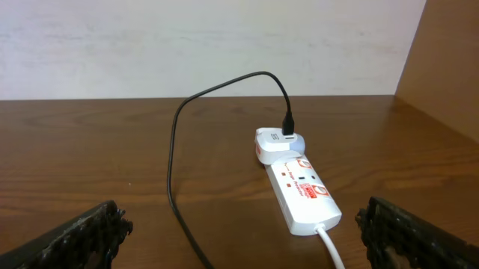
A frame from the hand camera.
Where does the socket at (304, 186) sit laterally compared with the fingertips (centimetres)? Count left as positive.
-8.6
How far past the fingertips, in the pointing direction, is the charger at (171, 149) (centimetres)?
28.6
On which side, left or right, of the fingers is the charger at (171, 149)?
left
Approach-axis distance from fingertips to the socket at (304, 186), please. (in centimetres)
18.9
